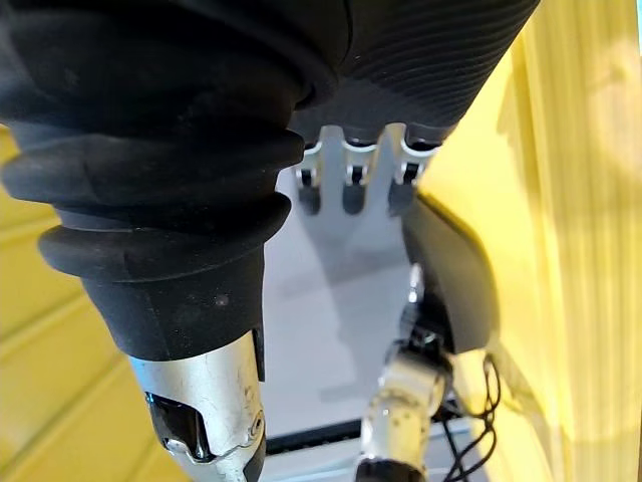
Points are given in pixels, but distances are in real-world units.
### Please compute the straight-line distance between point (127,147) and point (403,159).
4.9 in.

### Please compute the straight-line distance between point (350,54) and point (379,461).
15.5 in.

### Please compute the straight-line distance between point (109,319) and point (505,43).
4.5 in.

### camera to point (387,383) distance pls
15.7 in.

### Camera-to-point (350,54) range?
2.5 in.

